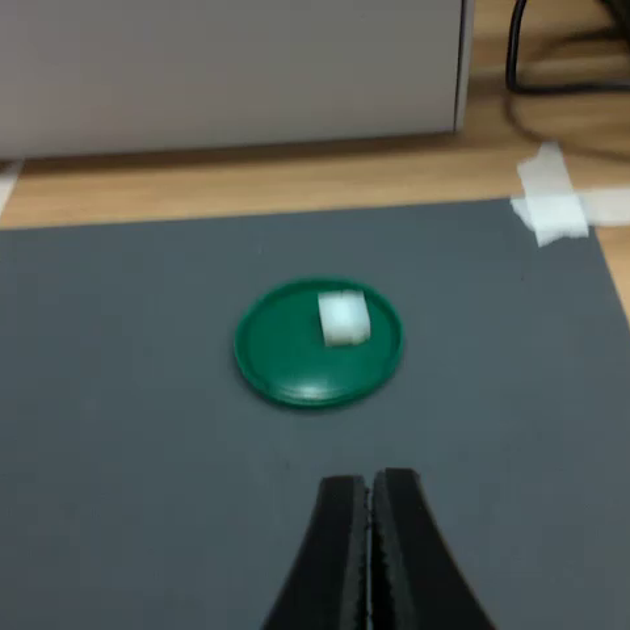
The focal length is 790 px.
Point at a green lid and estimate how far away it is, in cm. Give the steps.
Pixel: (316, 344)
Endpoints: (234, 343), (402, 343)
Size in the image = 402 - 234 = 168 px
Physical size ~ 8.7 cm
Distance from the camera = focal length * physical size / size in the image = 790 * 8.7 / 168 = 40.9 cm
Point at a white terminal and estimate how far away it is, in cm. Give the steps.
Pixel: (344, 320)
Endpoints: (320, 320), (369, 316)
Size in the image = sqrt((369 - 320)**2 + (320 - 316)**2) = 49 px
Physical size ~ 2.6 cm
Distance from the camera = focal length * physical size / size in the image = 790 * 2.6 / 49 = 41.9 cm
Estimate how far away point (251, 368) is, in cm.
40.6
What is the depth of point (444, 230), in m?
0.47
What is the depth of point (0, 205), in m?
0.52
